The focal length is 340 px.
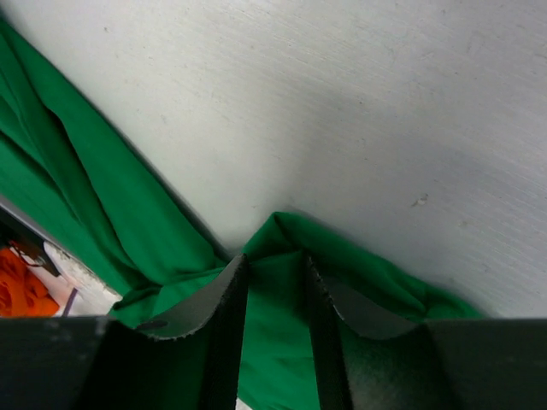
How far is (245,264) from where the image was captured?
13.2 centimetres

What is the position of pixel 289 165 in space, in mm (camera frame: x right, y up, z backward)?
(3, 17, -125)

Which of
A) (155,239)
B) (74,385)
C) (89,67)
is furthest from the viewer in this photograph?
(155,239)

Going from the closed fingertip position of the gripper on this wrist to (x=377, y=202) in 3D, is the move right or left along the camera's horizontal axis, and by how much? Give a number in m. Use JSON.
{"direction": "right", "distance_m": 0.034}

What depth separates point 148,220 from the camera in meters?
0.180

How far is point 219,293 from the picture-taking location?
96 millimetres

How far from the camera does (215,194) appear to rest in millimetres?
159

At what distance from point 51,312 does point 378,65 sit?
695 millimetres

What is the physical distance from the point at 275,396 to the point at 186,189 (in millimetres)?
163

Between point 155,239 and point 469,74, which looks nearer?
point 469,74

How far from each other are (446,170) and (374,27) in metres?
0.043

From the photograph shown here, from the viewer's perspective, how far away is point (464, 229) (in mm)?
104

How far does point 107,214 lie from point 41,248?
0.792 feet

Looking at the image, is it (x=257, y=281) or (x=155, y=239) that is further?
(x=155, y=239)

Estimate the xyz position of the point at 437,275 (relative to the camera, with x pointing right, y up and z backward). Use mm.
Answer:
(56, -23, -120)

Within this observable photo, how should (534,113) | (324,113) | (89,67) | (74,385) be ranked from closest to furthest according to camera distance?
(74,385) < (534,113) < (324,113) < (89,67)

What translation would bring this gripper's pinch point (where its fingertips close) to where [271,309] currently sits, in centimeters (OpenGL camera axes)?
(-0.3, -2.6, 0.0)

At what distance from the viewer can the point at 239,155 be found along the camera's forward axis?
5.32 inches

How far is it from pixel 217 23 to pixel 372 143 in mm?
61

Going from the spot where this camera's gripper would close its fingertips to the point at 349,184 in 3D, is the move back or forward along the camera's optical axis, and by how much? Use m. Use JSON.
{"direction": "back", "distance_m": 0.034}

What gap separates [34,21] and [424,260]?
194 mm

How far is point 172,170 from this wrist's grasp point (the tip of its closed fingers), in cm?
6.6

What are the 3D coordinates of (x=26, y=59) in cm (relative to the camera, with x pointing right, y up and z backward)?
(-12.1, 7.2, -15.8)

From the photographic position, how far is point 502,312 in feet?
0.378

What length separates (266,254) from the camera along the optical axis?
14.6 cm

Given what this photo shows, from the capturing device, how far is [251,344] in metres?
0.168

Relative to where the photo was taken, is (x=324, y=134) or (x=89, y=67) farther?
(x=89, y=67)
